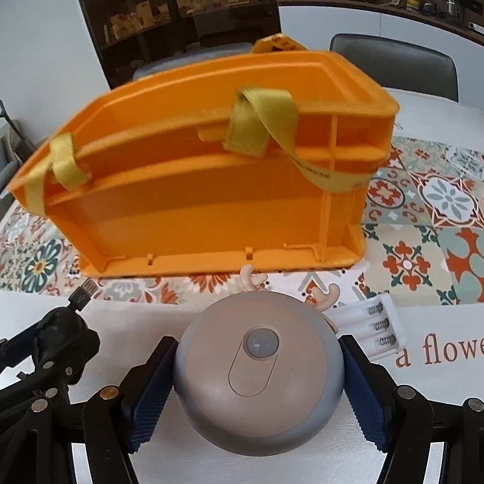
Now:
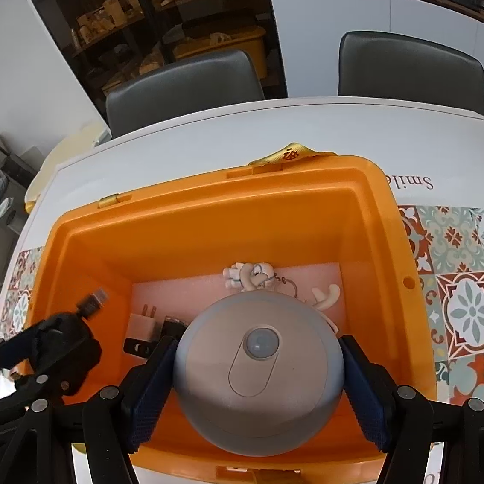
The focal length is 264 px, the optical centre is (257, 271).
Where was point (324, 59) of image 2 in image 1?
hidden
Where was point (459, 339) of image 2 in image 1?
[440, 214]
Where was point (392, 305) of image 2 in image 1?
[343, 80]
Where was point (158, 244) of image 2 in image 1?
[174, 114]
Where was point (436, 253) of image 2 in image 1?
[406, 160]
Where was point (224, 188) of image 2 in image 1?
[232, 63]
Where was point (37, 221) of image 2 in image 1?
hidden
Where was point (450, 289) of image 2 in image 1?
[423, 181]
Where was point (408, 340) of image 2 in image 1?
[353, 77]
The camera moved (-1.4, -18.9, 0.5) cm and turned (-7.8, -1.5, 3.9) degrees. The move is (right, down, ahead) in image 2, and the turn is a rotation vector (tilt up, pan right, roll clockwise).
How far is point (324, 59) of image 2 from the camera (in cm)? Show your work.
Match in image 1: hidden, so can't triangulate
Depth by eye ≈ 66.9 cm
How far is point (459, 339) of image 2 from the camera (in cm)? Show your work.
Match in image 1: (440, 214)
Lens distortion: too large to triangulate
Depth by eye ≈ 22.3 cm
